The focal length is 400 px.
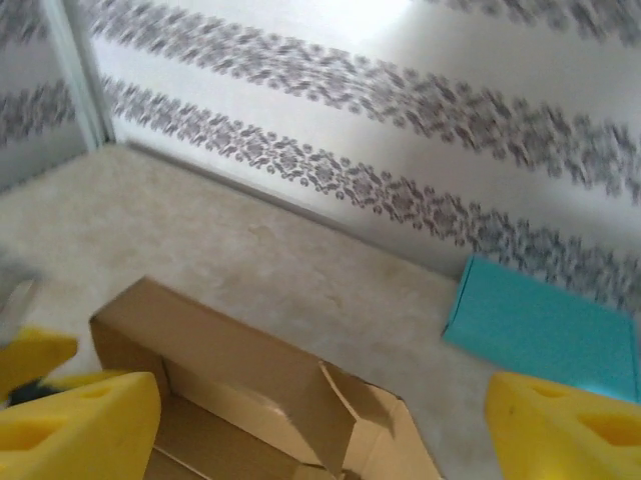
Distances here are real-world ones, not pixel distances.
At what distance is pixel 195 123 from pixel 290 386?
1.694ft

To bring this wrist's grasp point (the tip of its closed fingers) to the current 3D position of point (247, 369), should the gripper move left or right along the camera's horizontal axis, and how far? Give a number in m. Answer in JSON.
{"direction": "left", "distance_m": 0.046}

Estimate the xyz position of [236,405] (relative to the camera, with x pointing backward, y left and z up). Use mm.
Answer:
(-349, 75, -144)

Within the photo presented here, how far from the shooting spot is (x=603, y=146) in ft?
1.28

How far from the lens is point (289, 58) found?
1.625 ft

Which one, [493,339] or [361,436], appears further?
[493,339]

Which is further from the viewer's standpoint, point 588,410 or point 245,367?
point 245,367

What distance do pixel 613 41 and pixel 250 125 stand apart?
0.43 metres

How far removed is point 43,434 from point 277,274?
439 millimetres

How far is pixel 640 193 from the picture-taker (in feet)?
1.30

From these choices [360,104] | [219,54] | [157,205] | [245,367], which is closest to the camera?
[245,367]

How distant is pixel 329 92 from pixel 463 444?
42.2cm

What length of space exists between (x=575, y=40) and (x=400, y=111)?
7.09 inches

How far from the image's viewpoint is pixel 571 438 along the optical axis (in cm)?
6.4

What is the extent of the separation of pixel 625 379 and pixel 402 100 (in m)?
0.38

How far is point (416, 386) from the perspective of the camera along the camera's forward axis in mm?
412

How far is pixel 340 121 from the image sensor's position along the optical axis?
0.51m

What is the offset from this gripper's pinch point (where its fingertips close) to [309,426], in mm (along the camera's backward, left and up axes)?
(-140, 7, -73)

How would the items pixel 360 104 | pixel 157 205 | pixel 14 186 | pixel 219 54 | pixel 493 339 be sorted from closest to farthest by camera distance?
pixel 493 339
pixel 360 104
pixel 219 54
pixel 157 205
pixel 14 186

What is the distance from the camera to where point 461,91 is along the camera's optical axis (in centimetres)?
42.3

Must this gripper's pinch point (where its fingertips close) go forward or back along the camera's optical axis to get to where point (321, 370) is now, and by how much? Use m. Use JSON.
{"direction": "forward", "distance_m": 0.160}

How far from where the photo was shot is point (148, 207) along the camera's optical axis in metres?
0.58

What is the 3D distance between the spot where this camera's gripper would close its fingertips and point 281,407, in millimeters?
149

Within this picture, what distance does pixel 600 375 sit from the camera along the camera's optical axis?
40.6 cm

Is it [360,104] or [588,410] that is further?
[360,104]

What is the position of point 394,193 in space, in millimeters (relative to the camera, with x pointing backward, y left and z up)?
(-535, -99, 69)

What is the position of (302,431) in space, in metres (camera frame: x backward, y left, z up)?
(-0.227, 0.010, -0.109)
